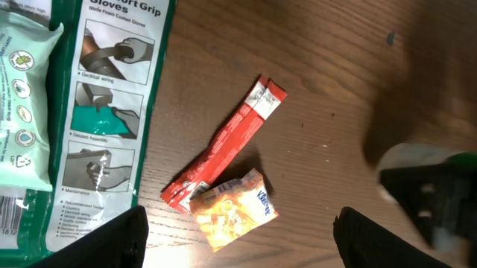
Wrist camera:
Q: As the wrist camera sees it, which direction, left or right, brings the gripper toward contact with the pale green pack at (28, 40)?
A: Left
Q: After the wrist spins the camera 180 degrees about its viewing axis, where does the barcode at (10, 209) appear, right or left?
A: Right
